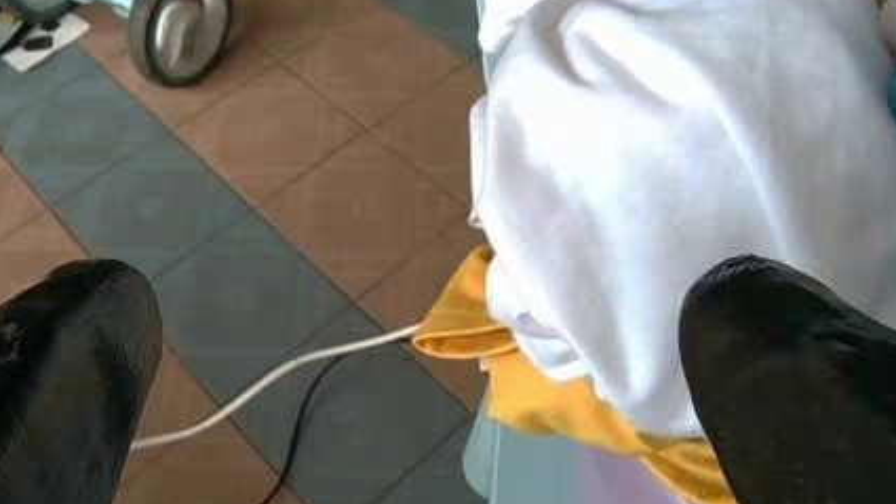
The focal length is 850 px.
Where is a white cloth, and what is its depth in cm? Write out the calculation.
Position in the image: (682, 117)
Endpoints: (474, 138), (880, 42)
Size in the image = √((880 − 474)² + (138 − 42)²) = 417 px
Real size ≈ 7.7 cm
Depth = focal length × real size ÷ size in the image = 850 × 7.7 ÷ 417 = 15.7 cm
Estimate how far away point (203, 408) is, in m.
0.888
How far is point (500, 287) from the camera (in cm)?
18.2
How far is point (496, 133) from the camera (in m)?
0.175
